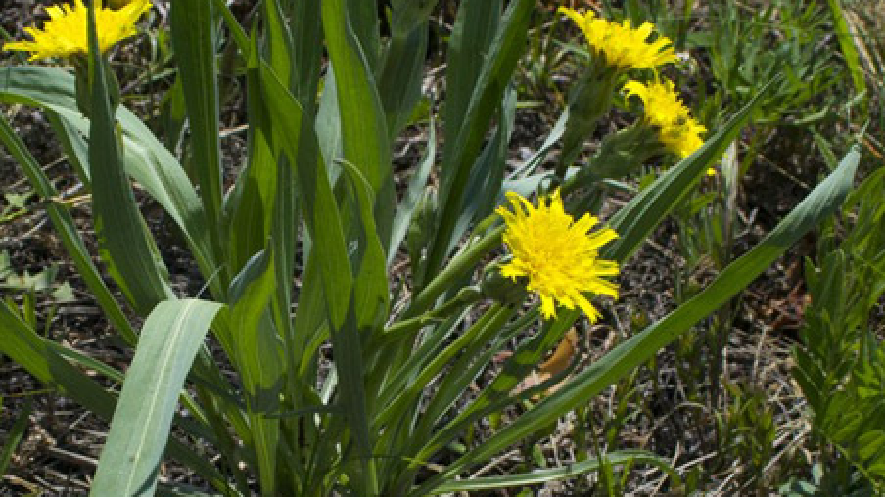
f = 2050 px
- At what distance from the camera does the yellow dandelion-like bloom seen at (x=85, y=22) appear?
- 23 inches
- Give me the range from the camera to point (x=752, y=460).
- 27 inches
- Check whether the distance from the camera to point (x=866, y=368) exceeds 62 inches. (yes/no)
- no
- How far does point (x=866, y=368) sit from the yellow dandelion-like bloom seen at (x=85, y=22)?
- 10 inches
